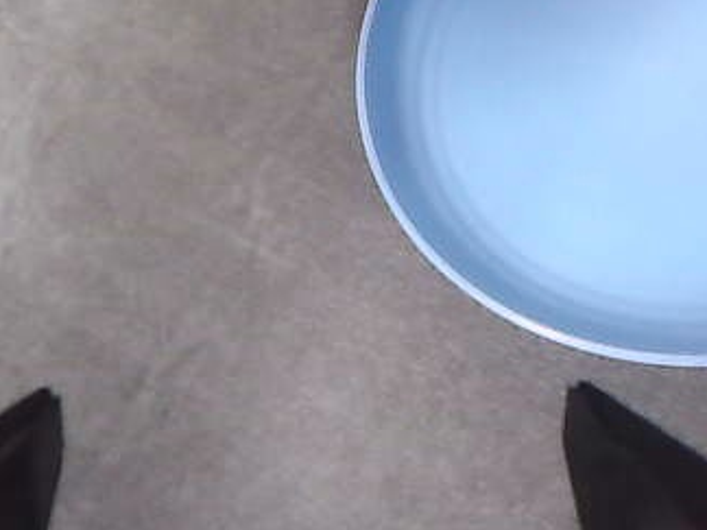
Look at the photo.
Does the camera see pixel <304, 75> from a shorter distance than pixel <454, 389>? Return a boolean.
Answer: False
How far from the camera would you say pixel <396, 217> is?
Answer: About 12.2 in
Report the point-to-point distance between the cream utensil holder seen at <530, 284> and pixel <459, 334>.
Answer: I can't spot any cream utensil holder.
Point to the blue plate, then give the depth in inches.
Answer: <701, 55>, 12.3 in
